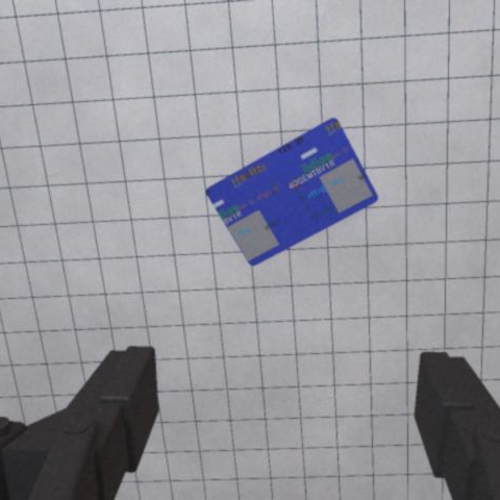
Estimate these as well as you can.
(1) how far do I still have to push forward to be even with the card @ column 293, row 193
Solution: The card @ column 293, row 193 lies ahead of the gripper tips, along the gripper axis, by 0.201 m.
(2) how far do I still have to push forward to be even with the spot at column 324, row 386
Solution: The spot at column 324, row 386 lies ahead of the gripper tips, along the gripper axis, by 0.199 m.
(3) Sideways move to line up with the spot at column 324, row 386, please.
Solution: Lining my fingers up with the spot at column 324, row 386 takes a sideways move of 0.021 m to the right.
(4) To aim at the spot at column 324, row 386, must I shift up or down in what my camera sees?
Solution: In the wrist camera frame, the gripper points at the spot at column 324, row 386 by going down.
